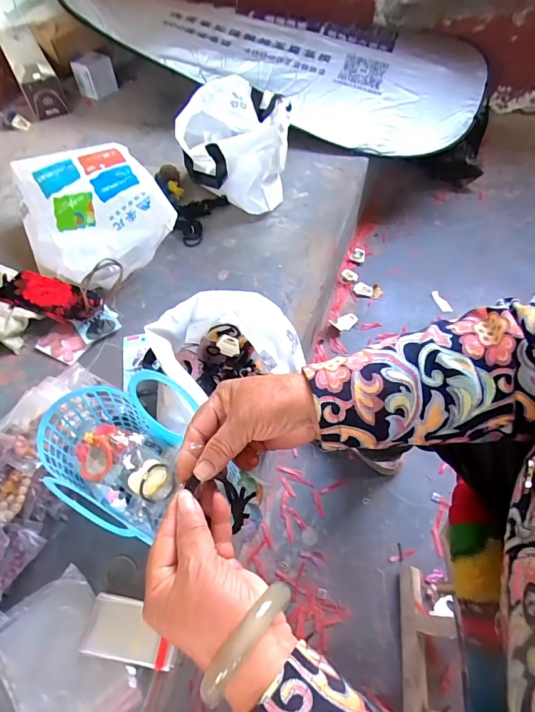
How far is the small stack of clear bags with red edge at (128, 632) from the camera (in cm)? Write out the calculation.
Edge pixels: (84, 630), (176, 651)
Physical span ≈ 12.2 cm
Span in the image = √((176 - 84)² + (651 - 630)²) = 94 px
Focal length ≈ 400 px
Distance from the camera = focal length × physical span / span in the image = 400 × 12.2 / 94 = 51.9 cm
